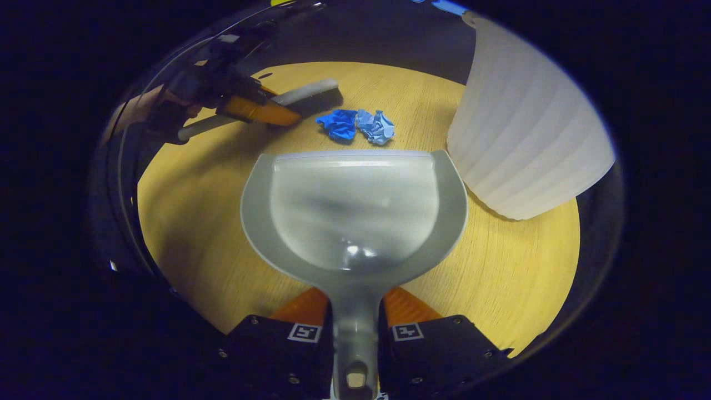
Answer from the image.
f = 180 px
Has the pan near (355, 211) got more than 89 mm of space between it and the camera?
Yes

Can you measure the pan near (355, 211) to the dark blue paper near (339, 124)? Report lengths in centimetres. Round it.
~15 cm

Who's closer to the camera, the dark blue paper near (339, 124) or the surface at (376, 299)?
The surface at (376, 299)

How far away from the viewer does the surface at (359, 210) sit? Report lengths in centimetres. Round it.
~16 cm

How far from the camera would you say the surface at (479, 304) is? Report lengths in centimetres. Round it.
~15 cm

